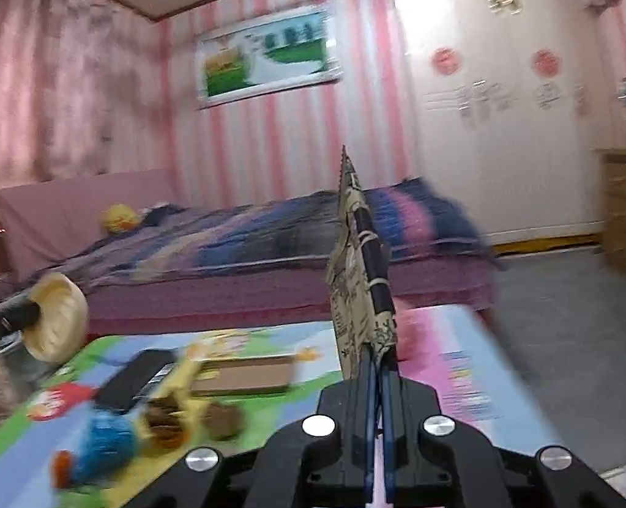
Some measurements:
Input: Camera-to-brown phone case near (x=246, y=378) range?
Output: The picture puts the brown phone case near (x=246, y=378) at a depth of 0.47 m.
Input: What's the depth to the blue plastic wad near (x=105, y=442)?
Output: In this image, the depth of the blue plastic wad near (x=105, y=442) is roughly 0.31 m.
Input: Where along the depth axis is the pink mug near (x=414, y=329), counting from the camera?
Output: The pink mug near (x=414, y=329) is at a depth of 0.45 m.
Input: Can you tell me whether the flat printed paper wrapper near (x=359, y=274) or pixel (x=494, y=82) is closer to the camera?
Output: Of the flat printed paper wrapper near (x=359, y=274) and pixel (x=494, y=82), the lower depth value goes to the flat printed paper wrapper near (x=359, y=274).
